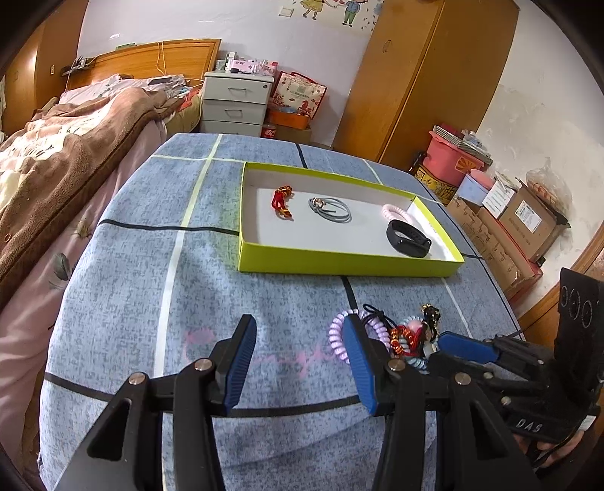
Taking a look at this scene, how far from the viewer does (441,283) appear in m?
0.255

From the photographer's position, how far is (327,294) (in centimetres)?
19.9

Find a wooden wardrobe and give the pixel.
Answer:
(423,76)

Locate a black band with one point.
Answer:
(408, 234)

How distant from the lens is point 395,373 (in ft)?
0.231

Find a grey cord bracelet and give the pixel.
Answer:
[330, 208]

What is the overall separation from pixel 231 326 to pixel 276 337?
3.3 centimetres

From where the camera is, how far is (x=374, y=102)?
1092 millimetres

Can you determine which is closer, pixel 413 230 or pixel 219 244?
pixel 219 244

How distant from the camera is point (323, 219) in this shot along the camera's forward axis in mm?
271

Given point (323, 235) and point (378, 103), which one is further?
point (378, 103)

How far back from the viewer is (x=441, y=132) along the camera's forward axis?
875 mm

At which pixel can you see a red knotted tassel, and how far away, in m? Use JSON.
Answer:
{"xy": [281, 202], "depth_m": 0.257}

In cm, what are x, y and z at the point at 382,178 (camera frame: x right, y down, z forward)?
(17.0, -16.5, 42.8)

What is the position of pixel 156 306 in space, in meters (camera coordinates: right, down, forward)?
(-0.106, 0.034, 0.147)

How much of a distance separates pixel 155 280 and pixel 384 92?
1389mm

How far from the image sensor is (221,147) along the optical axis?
0.350 m

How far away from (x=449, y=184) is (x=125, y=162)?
1.362 m

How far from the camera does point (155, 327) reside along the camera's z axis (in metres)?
0.136

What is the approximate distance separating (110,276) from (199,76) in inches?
65.31

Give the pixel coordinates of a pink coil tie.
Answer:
(395, 212)

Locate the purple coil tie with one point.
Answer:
(338, 336)

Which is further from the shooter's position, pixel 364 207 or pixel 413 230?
pixel 364 207
